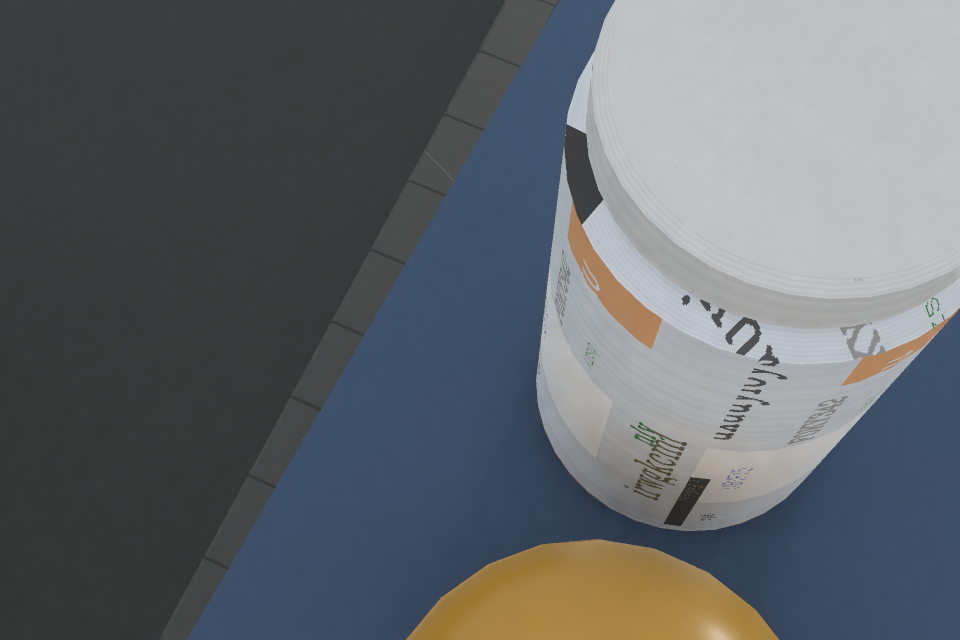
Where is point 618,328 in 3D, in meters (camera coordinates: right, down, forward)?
(0.022, 0.001, 0.207)

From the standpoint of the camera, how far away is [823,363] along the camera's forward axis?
0.189 metres

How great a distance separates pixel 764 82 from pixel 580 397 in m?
0.085

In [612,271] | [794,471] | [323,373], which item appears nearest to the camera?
[612,271]

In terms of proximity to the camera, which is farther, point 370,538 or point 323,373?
point 323,373

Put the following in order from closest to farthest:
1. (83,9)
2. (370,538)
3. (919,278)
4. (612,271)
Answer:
(919,278), (612,271), (370,538), (83,9)

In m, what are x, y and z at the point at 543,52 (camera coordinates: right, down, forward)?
(0.016, -0.069, 0.343)

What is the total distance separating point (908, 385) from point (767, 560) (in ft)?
0.179

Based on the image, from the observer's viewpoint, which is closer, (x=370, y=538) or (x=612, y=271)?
(x=612, y=271)

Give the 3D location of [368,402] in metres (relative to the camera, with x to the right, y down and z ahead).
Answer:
(-0.026, 0.019, 0.309)

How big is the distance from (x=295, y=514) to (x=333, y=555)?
0.51 inches

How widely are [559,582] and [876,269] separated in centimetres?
8.5

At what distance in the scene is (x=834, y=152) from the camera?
0.178 meters

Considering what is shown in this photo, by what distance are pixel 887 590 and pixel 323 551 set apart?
12.5 cm

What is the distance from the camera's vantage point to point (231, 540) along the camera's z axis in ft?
2.090

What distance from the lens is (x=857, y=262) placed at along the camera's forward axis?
0.172 metres

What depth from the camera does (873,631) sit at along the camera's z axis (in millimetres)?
290

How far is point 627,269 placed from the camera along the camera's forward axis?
0.629ft

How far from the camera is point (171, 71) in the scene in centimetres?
144.9

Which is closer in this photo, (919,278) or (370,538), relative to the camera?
(919,278)

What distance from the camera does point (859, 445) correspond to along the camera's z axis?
30.5 cm

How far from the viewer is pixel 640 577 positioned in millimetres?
229

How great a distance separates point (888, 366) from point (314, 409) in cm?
48.4
